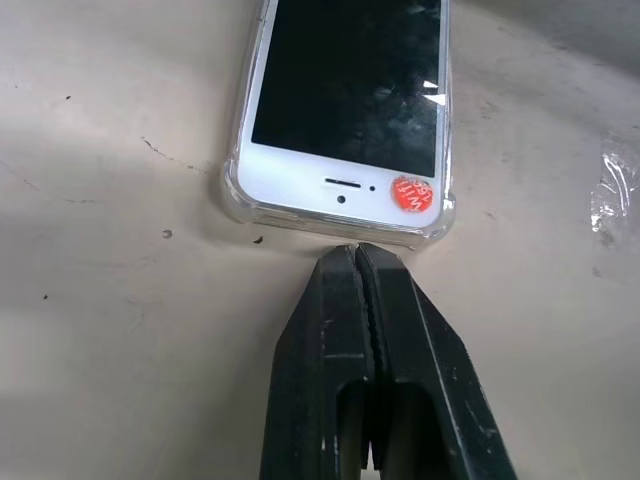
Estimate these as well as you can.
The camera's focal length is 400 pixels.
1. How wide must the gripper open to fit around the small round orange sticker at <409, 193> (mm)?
12 millimetres
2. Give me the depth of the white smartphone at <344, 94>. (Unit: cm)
10.7 centimetres
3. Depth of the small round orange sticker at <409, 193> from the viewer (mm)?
104 millimetres
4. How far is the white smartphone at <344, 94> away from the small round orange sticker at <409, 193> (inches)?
1.3 inches
